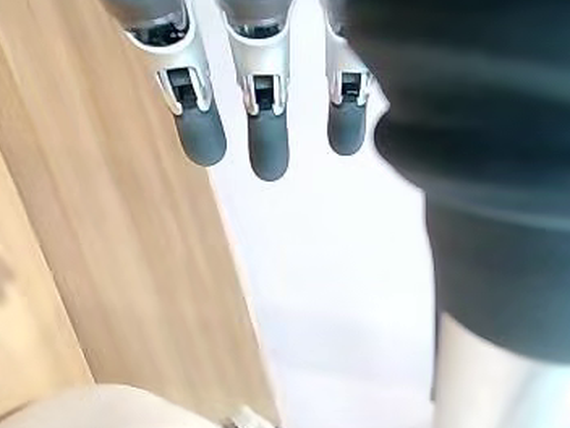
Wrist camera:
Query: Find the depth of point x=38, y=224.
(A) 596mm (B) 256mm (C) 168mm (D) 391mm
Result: (C) 168mm
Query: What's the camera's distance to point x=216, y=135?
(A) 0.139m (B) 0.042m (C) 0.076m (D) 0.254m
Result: (A) 0.139m
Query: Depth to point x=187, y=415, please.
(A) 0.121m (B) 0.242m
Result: (A) 0.121m
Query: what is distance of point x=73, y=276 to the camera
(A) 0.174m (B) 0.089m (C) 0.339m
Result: (A) 0.174m
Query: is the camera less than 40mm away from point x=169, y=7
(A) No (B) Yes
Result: (A) No
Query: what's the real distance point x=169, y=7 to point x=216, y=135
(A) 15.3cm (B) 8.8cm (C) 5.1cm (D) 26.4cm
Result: (C) 5.1cm
